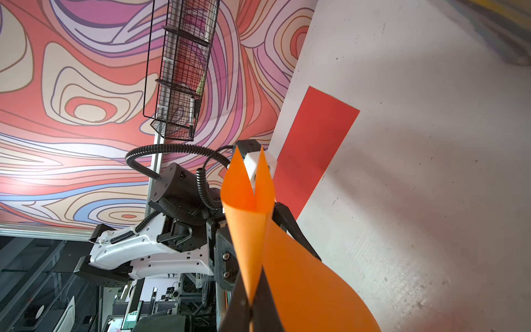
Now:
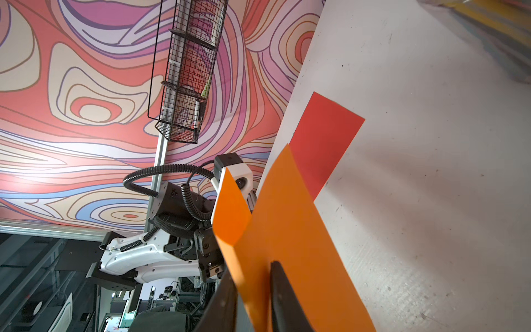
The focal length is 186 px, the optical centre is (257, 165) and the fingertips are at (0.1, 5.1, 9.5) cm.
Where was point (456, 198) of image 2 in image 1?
[452, 184]
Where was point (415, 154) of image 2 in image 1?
[410, 142]
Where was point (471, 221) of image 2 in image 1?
[467, 207]
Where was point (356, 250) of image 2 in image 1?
[353, 242]
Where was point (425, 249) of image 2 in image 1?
[421, 238]
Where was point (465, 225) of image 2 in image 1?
[460, 211]
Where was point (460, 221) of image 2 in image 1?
[455, 207]
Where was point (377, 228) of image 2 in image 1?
[373, 219]
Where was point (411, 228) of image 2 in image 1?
[407, 217]
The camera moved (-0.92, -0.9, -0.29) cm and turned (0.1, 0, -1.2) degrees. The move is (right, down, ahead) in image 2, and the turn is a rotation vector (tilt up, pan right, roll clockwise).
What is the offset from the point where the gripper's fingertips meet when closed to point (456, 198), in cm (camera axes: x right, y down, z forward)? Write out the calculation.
Same point in image 1: (452, 184)
Lens distortion: small, but non-square pixels can throw off triangulation
Depth by eye: about 20.0 cm
Right of the camera: about 21.6 cm
Down from the camera: about 3.3 cm
Offset = (right, down, depth) - fingertips = (21.6, 3.3, 20.0) - (0.1, 5.1, 9.5) = (21.5, -1.8, 10.5) cm
Between the fingers? no
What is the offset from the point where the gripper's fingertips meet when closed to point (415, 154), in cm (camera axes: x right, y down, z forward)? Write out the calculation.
Same point in image 1: (410, 142)
Lens distortion: small
With the camera's turn undone = (410, 142) rotated by (-0.1, 0, 1.2) degrees = (410, 146)
Parallax in y = 146 - 154 = -8 px, too small to triangulate
Depth by eye: about 24.7 cm
Right of the camera = (x - centre x) * depth / focal length = (415 - 257) * 24.7 / 186 = 21.0 cm
Down from the camera = (y - centre y) * depth / focal length = (154 - 165) * 24.7 / 186 = -1.5 cm
Offset = (right, down, depth) - fingertips = (21.0, -1.5, 24.7) - (0.1, 5.1, 9.5) = (20.9, -6.6, 15.2) cm
Between the fingers? no
